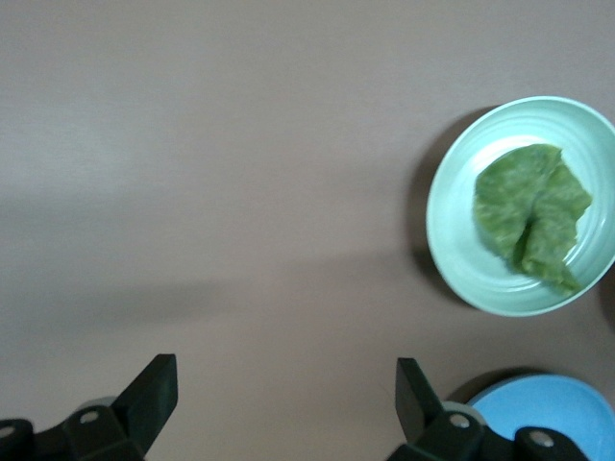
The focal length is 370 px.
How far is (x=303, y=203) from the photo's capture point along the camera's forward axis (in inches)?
13.14

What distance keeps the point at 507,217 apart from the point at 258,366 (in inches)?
10.82

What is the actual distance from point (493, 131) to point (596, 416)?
1.067 ft

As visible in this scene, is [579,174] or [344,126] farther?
[579,174]

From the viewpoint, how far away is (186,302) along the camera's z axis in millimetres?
339

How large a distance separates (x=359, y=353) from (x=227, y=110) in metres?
0.256

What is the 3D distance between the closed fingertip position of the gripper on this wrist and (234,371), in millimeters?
211

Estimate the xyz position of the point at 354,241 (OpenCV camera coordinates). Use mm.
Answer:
(40, 6, 345)

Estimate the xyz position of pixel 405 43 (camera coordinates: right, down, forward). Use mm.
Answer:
(82, -165, 319)

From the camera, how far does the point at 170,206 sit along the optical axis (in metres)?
0.323

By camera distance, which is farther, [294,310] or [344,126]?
[294,310]

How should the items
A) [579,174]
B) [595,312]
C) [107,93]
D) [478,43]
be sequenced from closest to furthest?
1. [107,93]
2. [478,43]
3. [579,174]
4. [595,312]

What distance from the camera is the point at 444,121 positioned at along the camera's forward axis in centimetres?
33.4

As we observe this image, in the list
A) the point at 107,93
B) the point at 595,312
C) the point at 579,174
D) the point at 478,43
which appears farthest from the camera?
the point at 595,312

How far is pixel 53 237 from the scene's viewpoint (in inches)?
12.51

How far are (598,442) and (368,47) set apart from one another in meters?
0.475

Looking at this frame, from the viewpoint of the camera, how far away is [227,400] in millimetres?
358

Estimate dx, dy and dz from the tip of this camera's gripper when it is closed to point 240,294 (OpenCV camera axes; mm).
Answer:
(-54, -7, 178)

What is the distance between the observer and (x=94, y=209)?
1.041 ft

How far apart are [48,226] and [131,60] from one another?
157 millimetres

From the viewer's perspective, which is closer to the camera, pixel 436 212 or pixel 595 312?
pixel 436 212

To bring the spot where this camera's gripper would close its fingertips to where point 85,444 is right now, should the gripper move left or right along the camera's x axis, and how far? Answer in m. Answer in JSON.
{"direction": "left", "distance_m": 0.046}

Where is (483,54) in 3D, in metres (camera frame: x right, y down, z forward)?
(0.154, -0.160, 0.327)

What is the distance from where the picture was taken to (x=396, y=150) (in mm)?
334

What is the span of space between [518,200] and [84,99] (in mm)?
390

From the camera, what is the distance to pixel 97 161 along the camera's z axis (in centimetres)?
31.1

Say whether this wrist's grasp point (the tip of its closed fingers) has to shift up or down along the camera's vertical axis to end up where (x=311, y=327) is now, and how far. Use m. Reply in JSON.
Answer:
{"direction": "down", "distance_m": 0.027}
